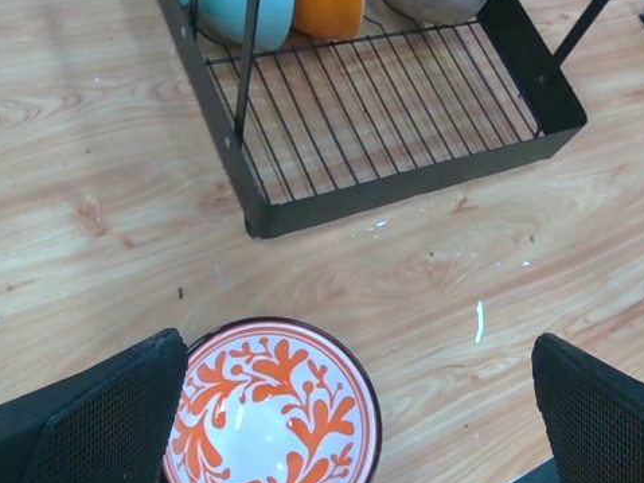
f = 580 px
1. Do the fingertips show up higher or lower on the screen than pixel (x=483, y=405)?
Higher
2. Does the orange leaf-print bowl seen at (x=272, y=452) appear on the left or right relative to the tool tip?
Left
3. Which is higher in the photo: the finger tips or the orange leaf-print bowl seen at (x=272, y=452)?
The finger tips
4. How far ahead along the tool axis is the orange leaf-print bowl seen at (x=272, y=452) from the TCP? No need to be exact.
5 cm
